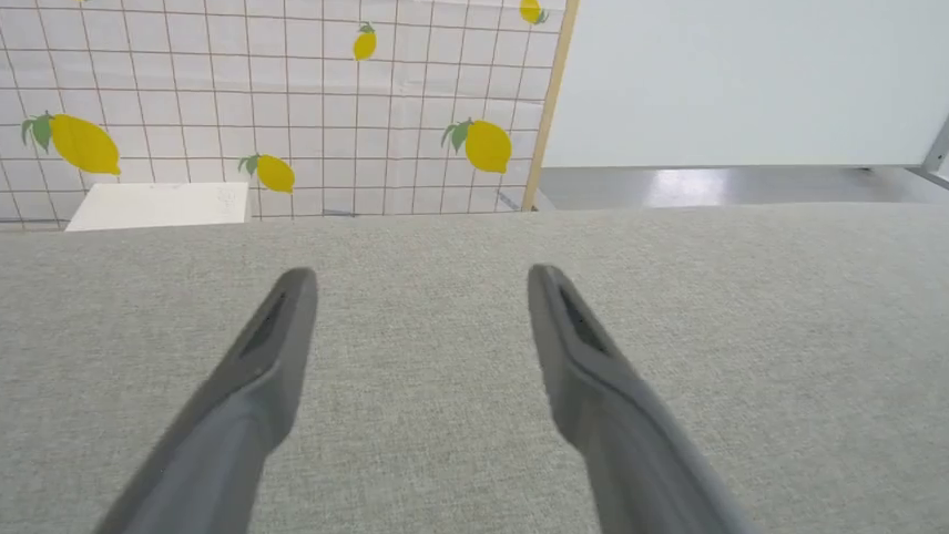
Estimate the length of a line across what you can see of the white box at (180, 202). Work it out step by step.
Actual span ≈ 22.5 cm
Edges: (79, 208), (247, 199)
Span in pixels = √((247 − 79)² + (208 − 199)²) = 168 px
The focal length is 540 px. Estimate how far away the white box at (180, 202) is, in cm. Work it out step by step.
Depth = focal length × actual span ÷ span in pixels = 540 × 22.5 ÷ 168 = 72.3 cm
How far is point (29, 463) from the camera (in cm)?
17.3
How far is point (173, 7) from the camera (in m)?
0.669
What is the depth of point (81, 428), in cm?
18.6
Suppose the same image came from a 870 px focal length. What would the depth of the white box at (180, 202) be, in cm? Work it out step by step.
Depth = focal length × actual span ÷ span in pixels = 870 × 22.5 ÷ 168 = 116.5 cm
